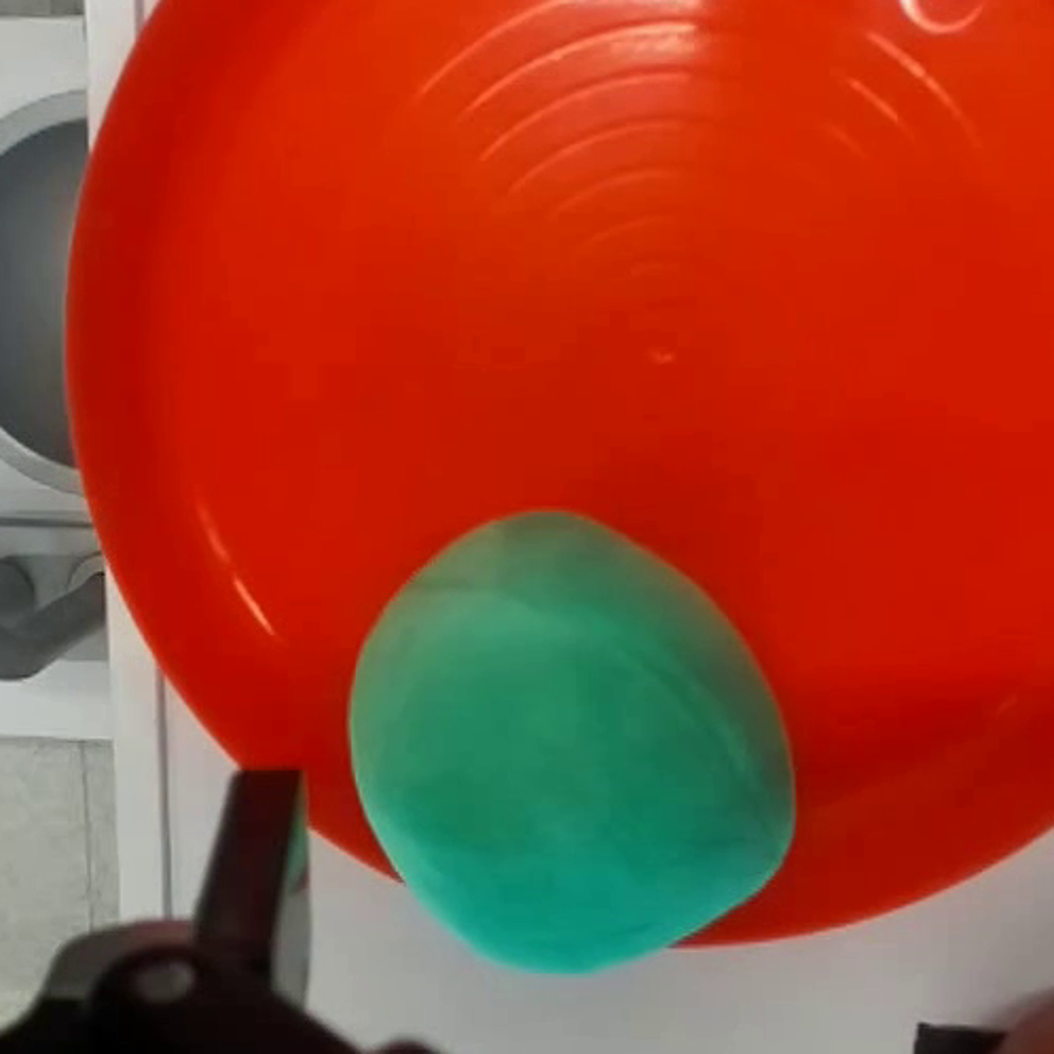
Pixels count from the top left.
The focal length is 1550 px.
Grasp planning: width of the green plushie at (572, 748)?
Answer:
To fit around the green plushie at (572, 748), the fingers should spread 2.2 in.
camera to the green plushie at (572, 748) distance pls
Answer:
The camera sees the green plushie at (572, 748) at a depth of 7.7 in.
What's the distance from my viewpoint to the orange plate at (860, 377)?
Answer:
The z-distance from the camera to the orange plate at (860, 377) is 9.4 in.
